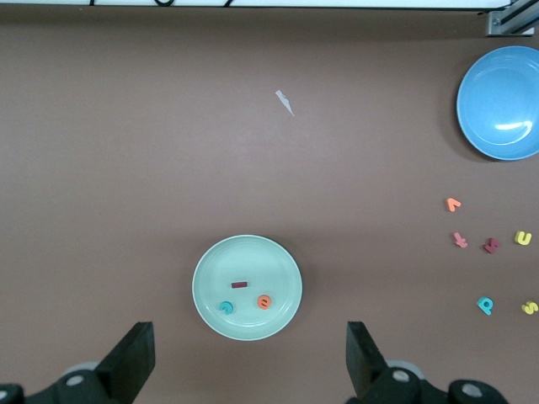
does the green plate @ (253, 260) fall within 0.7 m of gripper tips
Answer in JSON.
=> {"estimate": true}
